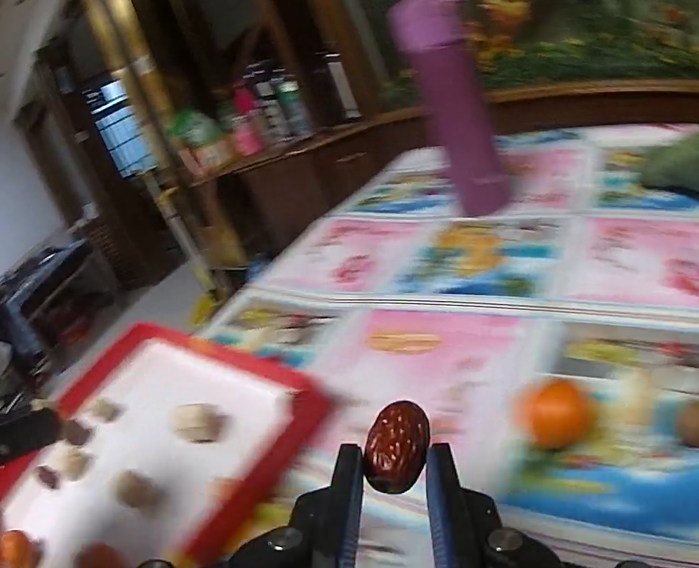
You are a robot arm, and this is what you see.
depth reading for the spot at <527, 357> (cm) ... 23
lens-to-spot at <284, 373> distance (cm) ... 26
the spot at <267, 554> camera range (cm) ... 7
